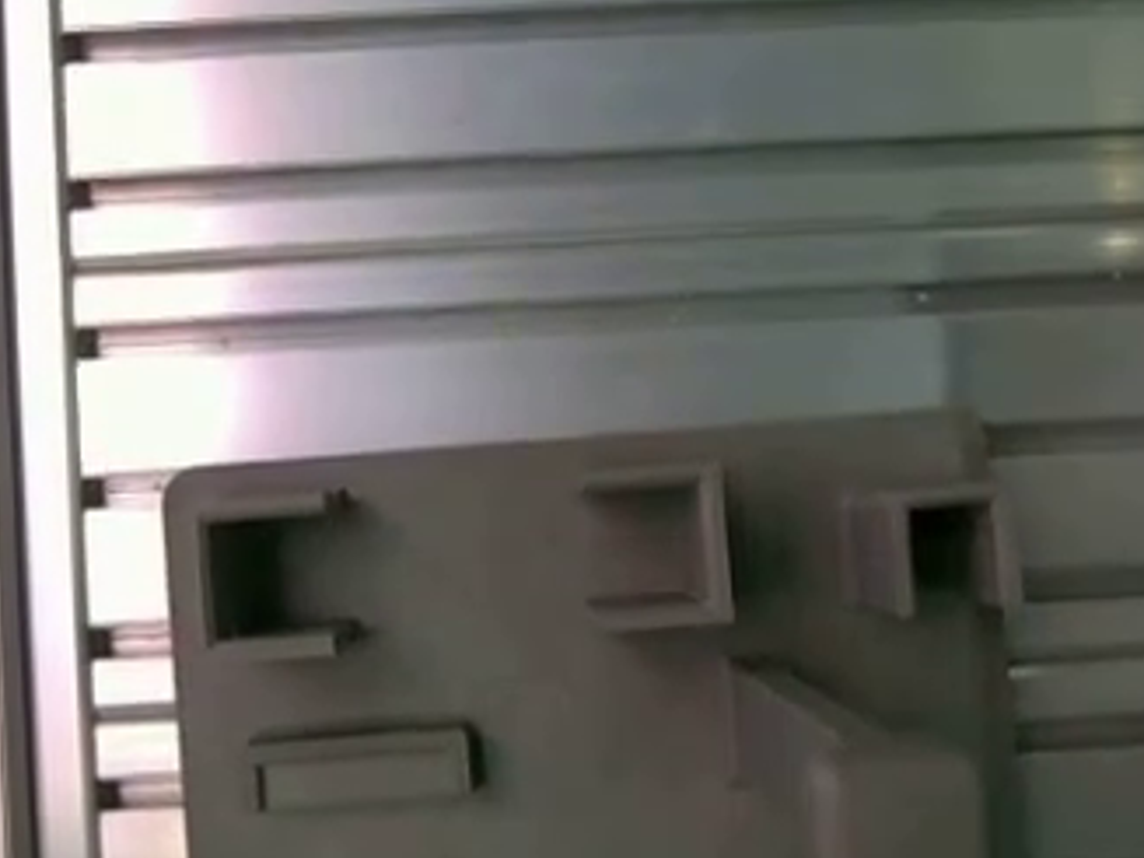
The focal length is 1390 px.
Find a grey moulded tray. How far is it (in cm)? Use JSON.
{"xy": [502, 688], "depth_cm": 36.2}
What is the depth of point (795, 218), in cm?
37.3
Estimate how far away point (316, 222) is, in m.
0.37
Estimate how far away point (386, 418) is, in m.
0.37
